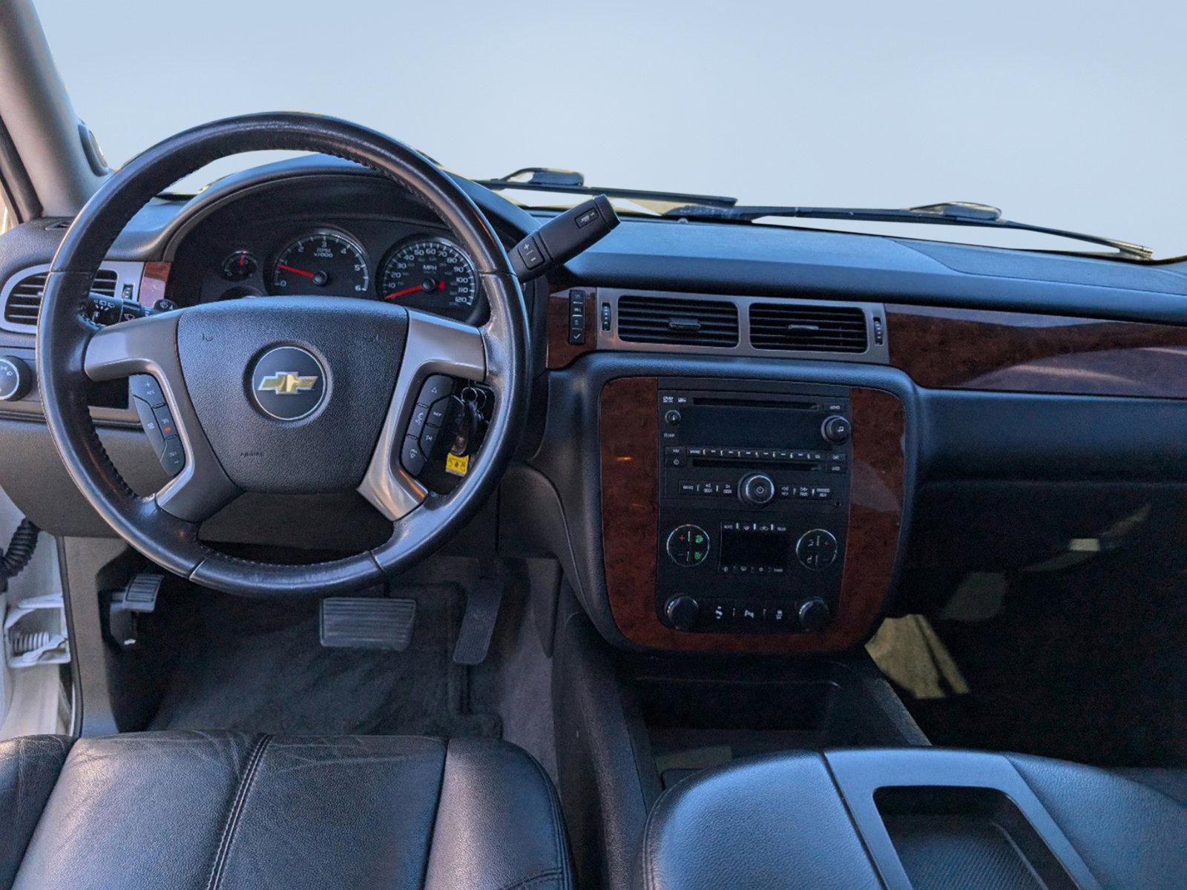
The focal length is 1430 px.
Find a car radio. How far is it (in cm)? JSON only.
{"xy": [753, 506], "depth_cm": 145.1}
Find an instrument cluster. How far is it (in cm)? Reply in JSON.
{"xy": [352, 270], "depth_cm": 148.9}
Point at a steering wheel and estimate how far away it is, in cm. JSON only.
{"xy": [254, 367], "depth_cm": 127.2}
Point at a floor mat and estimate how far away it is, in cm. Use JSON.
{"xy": [318, 678], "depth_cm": 187.4}
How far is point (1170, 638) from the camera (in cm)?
171.5
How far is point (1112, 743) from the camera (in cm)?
174.2
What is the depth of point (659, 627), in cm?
149.5
